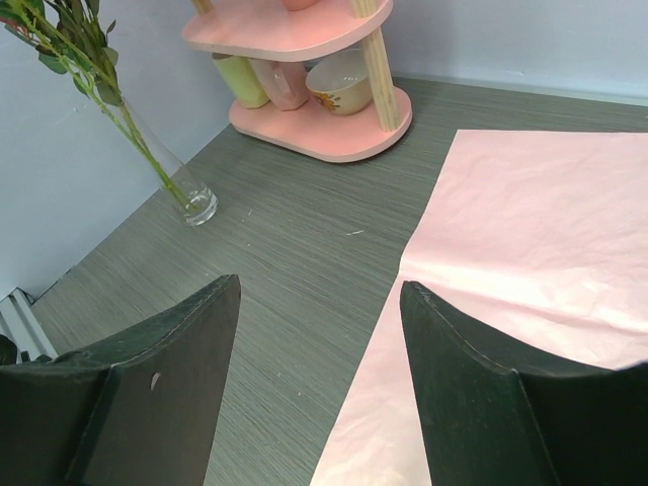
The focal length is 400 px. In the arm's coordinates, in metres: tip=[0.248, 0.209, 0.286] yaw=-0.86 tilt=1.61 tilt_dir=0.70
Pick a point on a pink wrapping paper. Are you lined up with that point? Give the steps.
Pink wrapping paper: pixel (530, 238)
Going straight down, the gripper lands at: (423, 460)
Error right in the picture ≈ 0.149 m
Error up in the picture ≈ 0.205 m
Picture right, in the arm's axes = (cos(yaw), sin(yaw)) = (cos(-0.86), sin(-0.86)) = (0.652, -0.758)
Picture up, in the arm's axes = (-sin(yaw), cos(yaw)) = (0.758, 0.652)
Move = error right × picture right + error up × picture up = 0.149 × (0.652, -0.758) + 0.205 × (0.758, 0.652) = (0.253, 0.021) m
Goal = tip + move = (0.248, 0.209) + (0.253, 0.021) = (0.501, 0.230) m
Length of the move = √(0.253² + 0.021²) = 0.254 m
Lined up (within 0.02 m)? 0.254 ≥ 0.02, so no
